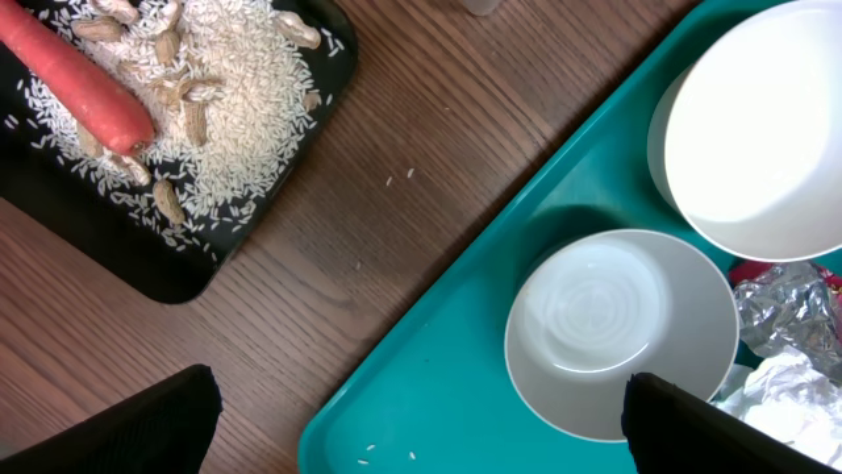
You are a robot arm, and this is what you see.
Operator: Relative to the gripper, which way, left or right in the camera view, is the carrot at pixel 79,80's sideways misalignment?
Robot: Left
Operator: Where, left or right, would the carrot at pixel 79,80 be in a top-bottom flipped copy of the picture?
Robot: Left
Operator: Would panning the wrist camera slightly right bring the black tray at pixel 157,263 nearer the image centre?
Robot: No
